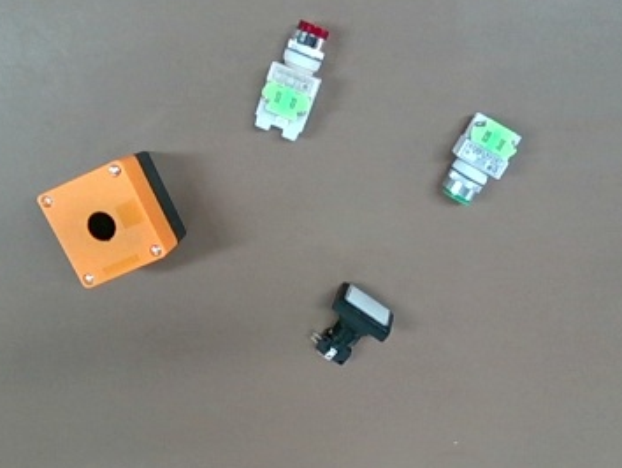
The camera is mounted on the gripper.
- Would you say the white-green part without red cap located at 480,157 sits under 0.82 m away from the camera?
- Yes.
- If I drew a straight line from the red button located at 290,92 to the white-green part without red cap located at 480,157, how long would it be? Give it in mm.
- 147 mm.
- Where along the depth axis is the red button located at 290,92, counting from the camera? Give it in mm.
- 502 mm.
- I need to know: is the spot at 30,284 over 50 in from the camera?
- No.
